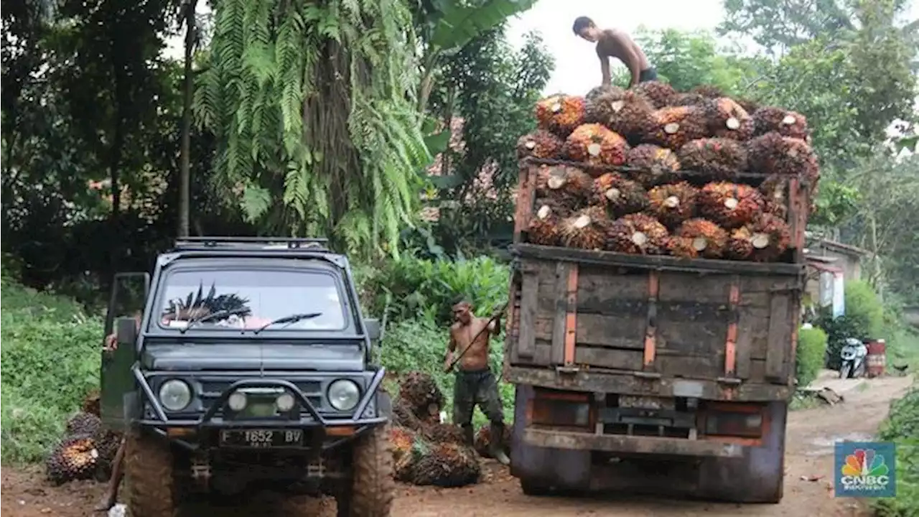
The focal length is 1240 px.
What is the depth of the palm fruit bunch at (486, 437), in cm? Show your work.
Endpoints: (474, 441), (510, 441)
Physical size ≈ 31.9 cm
Apparent size = 510 - 474 = 36 px
Depth = focal length · physical size / apparent size = 1240 · 31.9 / 36 = 1098.8 cm
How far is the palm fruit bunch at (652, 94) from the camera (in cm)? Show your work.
Endpoints: (632, 87), (676, 97)
Physical size ≈ 35.7 cm
Apparent size = √((676 - 632)² + (97 - 87)²) = 45 px
Depth = focal length · physical size / apparent size = 1240 · 35.7 / 45 = 983.7 cm
